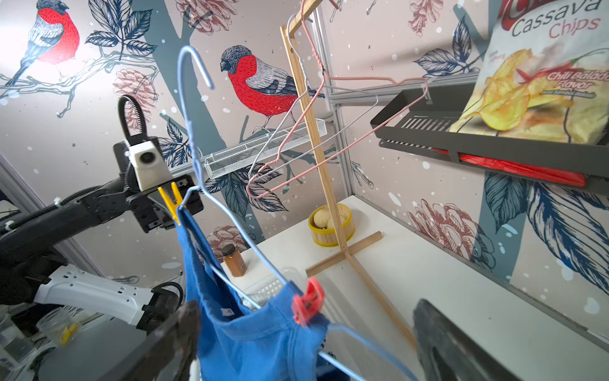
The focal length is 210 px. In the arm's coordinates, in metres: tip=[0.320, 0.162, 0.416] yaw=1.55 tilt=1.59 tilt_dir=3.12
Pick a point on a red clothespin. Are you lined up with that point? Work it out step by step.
Red clothespin: at (307, 304)
Going straight down, the gripper lands: below the image
Error right in the image: about -0.008 m
Error up in the image: about 0.034 m
Image right, in the arm's axes = (cos(yaw), sin(yaw)) = (cos(1.55), sin(1.55)) = (0.021, 1.000)
Image up, in the arm's axes = (-sin(yaw), cos(yaw)) = (-1.000, 0.021)
Move = error right * image right + error up * image up = -0.008 * (0.021, 1.000) + 0.034 * (-1.000, 0.021) = (-0.034, -0.007) m
Target = tip + move = (0.320, 0.162) + (-0.034, -0.007) = (0.286, 0.155) m
Distance to move = sqrt((-0.034)^2 + (-0.007)^2) = 0.035 m
Lined up (within 0.02 m)? 0.035 >= 0.02, so no
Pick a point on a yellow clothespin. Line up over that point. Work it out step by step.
Yellow clothespin: at (172, 207)
Going straight down, the gripper lands: below the image
Error right in the image: about -0.219 m
Error up in the image: about 0.218 m
Image right, in the arm's axes = (cos(yaw), sin(yaw)) = (cos(1.55), sin(1.55)) = (0.021, 1.000)
Image up, in the arm's axes = (-sin(yaw), cos(yaw)) = (-1.000, 0.021)
Move = error right * image right + error up * image up = -0.219 * (0.021, 1.000) + 0.218 * (-1.000, 0.021) = (-0.223, -0.214) m
Target = tip + move = (0.320, 0.162) + (-0.223, -0.214) = (0.097, -0.052) m
Distance to move = sqrt((-0.223)^2 + (-0.214)^2) = 0.309 m
Lined up before the move (within 0.02 m)? 0.309 >= 0.02, so no
